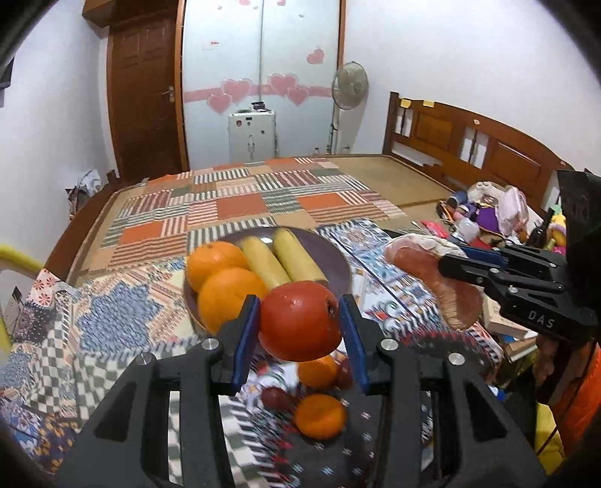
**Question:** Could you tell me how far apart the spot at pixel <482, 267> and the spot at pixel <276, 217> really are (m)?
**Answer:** Best guess: 0.694 m.

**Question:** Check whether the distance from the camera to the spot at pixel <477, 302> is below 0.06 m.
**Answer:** no

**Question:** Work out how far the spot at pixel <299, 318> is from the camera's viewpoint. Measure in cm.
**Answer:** I'd say 10.5 cm.

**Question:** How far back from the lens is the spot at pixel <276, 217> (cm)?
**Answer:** Depth: 78.1 cm.

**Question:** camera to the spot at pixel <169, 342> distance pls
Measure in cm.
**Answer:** I'd say 20.0 cm.

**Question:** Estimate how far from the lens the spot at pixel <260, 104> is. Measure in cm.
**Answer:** The depth is 160.5 cm.

